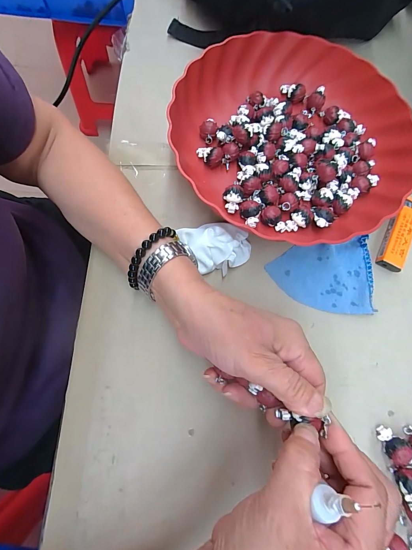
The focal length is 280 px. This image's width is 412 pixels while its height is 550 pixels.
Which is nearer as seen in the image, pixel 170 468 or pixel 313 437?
pixel 313 437

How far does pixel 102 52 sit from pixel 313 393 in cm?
135.7

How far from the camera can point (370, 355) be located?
11.07 inches

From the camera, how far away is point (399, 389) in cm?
28.0

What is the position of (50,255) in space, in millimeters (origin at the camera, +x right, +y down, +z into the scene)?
(-185, -25, 323)

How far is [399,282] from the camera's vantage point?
0.296m

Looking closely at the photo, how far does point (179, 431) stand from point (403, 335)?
23.2 centimetres

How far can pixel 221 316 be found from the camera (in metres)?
0.199

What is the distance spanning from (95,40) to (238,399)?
1.309 meters

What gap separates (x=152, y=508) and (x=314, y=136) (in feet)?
1.254

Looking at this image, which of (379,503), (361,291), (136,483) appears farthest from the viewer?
(361,291)

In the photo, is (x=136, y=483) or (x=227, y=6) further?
(x=227, y=6)

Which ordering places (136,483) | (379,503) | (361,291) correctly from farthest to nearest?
(361,291), (136,483), (379,503)

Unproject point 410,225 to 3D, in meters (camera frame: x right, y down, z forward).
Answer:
(0.210, -0.053, 0.293)

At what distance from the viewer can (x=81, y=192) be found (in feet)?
0.791

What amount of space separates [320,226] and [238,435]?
8.09 inches

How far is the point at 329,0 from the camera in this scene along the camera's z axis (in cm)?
28.2

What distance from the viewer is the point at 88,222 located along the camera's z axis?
0.801ft

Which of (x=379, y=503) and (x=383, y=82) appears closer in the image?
(x=379, y=503)

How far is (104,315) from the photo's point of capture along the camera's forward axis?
10.71 inches

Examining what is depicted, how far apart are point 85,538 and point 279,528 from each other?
17.8 centimetres

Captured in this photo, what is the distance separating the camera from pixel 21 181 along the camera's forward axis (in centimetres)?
27.2

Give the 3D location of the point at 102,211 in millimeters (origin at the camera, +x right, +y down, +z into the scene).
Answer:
(-89, -55, 232)
